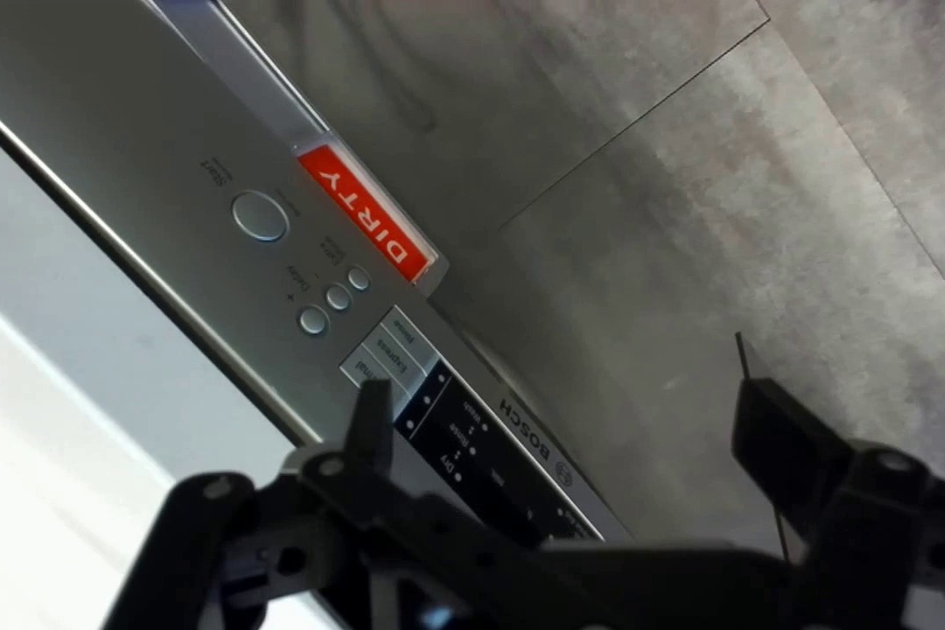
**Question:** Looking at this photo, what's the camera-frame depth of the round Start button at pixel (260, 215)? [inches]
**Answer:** 9.3 in, roughly.

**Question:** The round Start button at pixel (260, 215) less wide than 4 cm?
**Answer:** Yep

